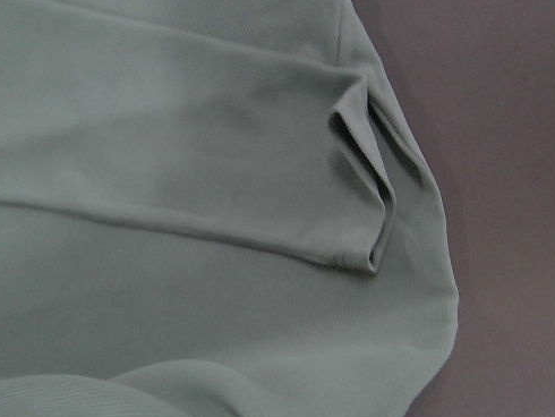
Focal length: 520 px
the point at (441, 284) camera distance (mm)	321
the point at (65, 159) observed depth (mm)	377
depth at the point at (8, 347) (mm)	369
the point at (292, 214) distance to camera (mm)	340
